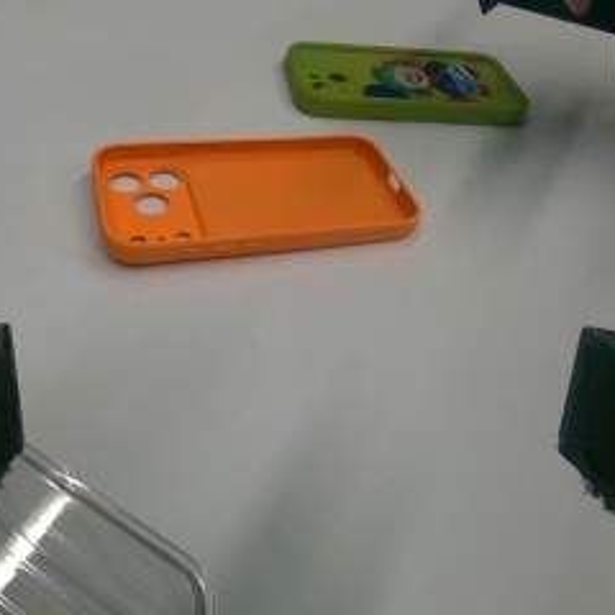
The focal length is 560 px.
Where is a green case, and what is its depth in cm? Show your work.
Pixel: (360, 83)
Endpoints: (287, 77), (517, 89)
Apparent size = √((517 - 287)² + (89 - 77)²) = 230 px
Real size ≈ 15.5 cm
Depth = focal length × real size / apparent size = 560 × 15.5 / 230 = 37.7 cm
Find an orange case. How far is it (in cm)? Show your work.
Pixel: (201, 198)
Endpoints: (100, 205), (410, 193)
Apparent size = √((410 - 100)² + (205 - 193)²) = 310 px
Real size ≈ 15.4 cm
Depth = focal length × real size / apparent size = 560 × 15.4 / 310 = 27.8 cm
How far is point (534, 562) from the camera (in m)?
0.18
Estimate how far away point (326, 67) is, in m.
0.36
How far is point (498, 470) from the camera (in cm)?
19.7
